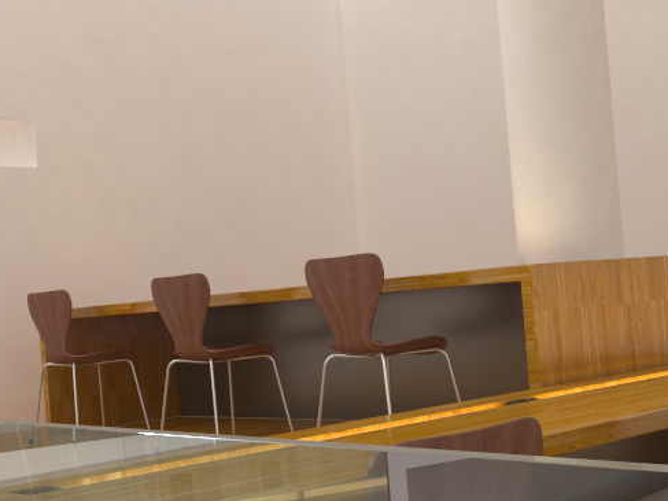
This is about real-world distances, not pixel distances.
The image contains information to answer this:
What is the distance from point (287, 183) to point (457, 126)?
3.81 feet

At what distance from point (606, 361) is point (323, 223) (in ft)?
13.7

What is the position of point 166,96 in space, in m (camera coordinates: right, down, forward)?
(-0.97, -0.90, 7.28)

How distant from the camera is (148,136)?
7.17 m

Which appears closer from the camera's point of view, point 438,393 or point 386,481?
point 386,481

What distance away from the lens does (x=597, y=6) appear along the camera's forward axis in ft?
15.5

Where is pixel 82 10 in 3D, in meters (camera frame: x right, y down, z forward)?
(-1.38, -1.33, 6.98)

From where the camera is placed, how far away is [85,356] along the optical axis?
18.3 ft

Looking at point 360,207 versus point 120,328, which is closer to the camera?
point 120,328

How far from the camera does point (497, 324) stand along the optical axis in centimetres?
480

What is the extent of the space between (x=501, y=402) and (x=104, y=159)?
4.15 meters

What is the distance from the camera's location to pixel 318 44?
317 inches

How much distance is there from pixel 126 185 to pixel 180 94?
679mm

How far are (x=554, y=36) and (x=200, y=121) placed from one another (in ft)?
10.5

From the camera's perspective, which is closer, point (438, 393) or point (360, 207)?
point (438, 393)

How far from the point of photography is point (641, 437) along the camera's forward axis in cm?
392

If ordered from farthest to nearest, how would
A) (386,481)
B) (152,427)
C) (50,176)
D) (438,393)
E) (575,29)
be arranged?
(50,176) → (152,427) → (438,393) → (575,29) → (386,481)

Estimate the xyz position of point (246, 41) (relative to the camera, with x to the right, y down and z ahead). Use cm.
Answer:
(-54, -129, 768)

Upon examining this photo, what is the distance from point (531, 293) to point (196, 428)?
250cm

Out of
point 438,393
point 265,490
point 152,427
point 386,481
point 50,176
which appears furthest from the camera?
point 50,176

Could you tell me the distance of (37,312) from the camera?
18.8 ft

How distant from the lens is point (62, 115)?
684 centimetres

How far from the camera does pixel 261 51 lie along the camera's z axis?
25.4ft
